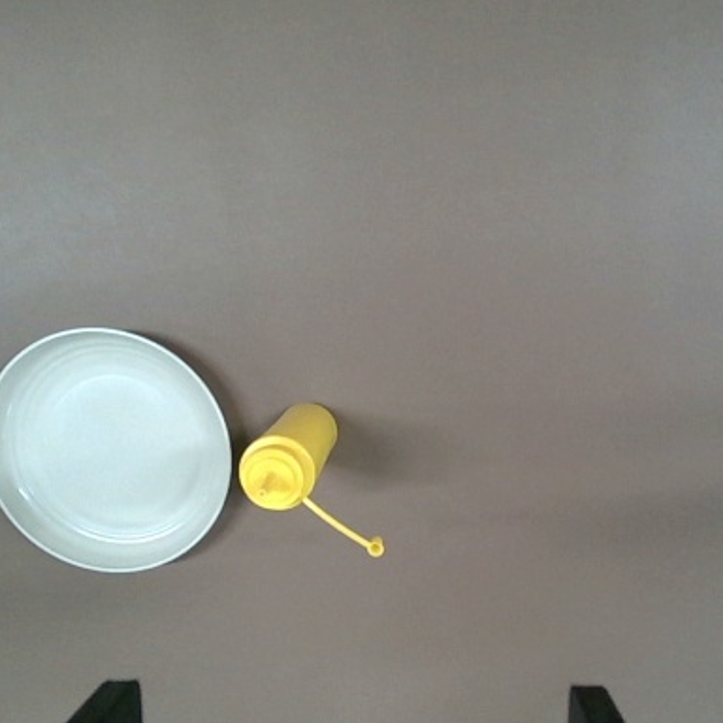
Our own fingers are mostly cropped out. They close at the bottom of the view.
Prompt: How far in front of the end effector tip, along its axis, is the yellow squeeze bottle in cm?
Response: 27.5

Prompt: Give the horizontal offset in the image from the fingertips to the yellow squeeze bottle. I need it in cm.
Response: 6.3 to the left

